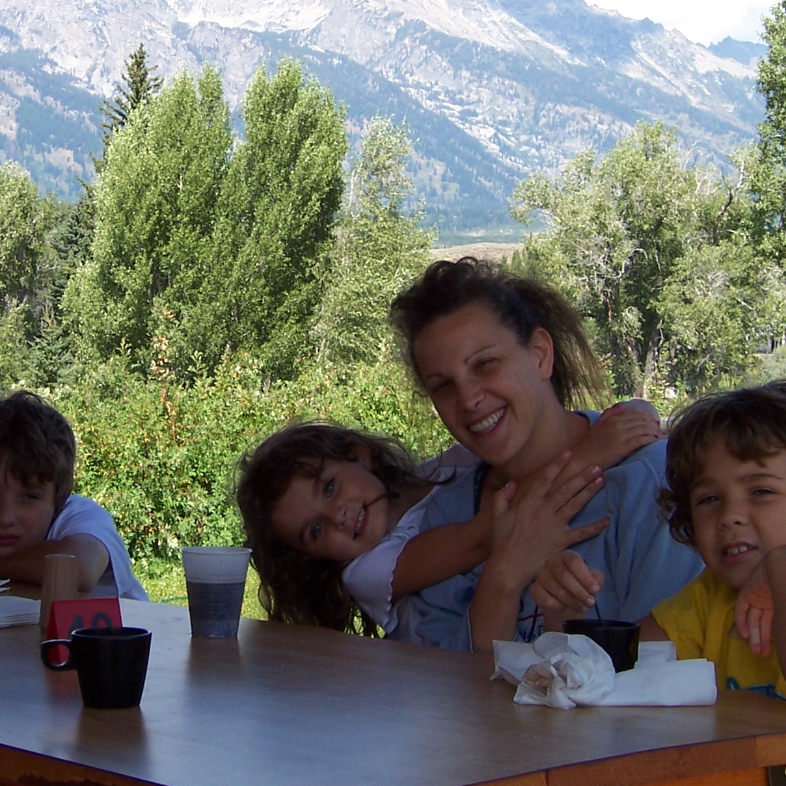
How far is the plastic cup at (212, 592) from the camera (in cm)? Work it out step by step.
Opposite edges: (216, 546), (216, 638)
Real span ≈ 11.8 cm
Span in the image = 638 - 546 = 92 px
Focal length ≈ 1390 px
Depth = focal length × real span / span in the image = 1390 × 11.8 / 92 = 178.3 cm
